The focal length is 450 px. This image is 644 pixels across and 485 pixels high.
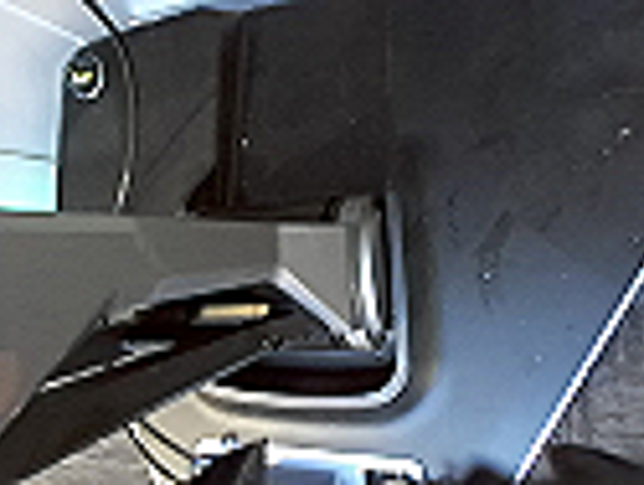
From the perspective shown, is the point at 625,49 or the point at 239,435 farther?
the point at 239,435

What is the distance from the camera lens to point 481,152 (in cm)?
38.5

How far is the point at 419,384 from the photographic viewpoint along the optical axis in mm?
383

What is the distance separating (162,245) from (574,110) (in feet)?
1.139

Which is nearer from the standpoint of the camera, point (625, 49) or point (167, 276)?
point (167, 276)

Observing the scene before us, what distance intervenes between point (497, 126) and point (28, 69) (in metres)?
0.607

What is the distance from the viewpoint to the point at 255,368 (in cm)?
47.7

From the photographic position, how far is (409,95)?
0.414 m

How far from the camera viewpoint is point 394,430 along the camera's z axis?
15.23 inches

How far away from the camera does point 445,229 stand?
0.389 meters

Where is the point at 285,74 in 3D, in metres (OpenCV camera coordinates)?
(-0.040, -0.187, 0.504)

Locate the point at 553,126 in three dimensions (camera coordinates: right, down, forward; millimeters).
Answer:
(193, -96, 366)

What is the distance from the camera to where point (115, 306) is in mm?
148

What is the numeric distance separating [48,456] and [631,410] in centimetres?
68.8

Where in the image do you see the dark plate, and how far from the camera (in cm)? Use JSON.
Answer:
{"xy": [522, 193], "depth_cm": 37.0}

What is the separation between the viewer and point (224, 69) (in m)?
0.502

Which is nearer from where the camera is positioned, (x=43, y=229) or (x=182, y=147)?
(x=43, y=229)

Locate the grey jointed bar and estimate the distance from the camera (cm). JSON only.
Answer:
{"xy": [110, 265], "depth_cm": 14.4}

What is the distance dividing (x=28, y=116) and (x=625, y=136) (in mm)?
694
